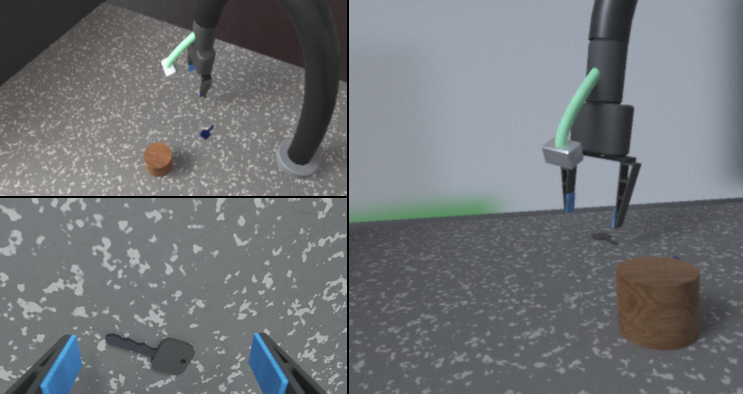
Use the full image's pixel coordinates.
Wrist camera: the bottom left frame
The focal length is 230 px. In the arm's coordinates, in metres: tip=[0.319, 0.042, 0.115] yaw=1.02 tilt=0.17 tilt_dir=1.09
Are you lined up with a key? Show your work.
Key: pixel (160, 354)
Where the gripper would land: (156, 310)
Gap right in the image ≈ 0.002 m
Gap up in the image ≈ -0.029 m
Image right, in the arm's axes = (cos(yaw), sin(yaw)) = (cos(1.02), sin(1.02)) = (0.523, 0.852)
Image up, in the arm's axes = (-sin(yaw), cos(yaw)) = (-0.852, 0.523)
Move = gap right · image right + gap up · image up = 0.002 · (0.523, 0.852) + (-0.029) · (-0.852, 0.523) = (0.026, -0.013) m
Goal = tip + move = (0.319, 0.042) + (0.026, -0.013) = (0.345, 0.029) m
Distance to move = √(0.026² + (-0.013)²) = 0.029 m
Lined up (within 0.02 m)? 0.029 ≥ 0.02, so no
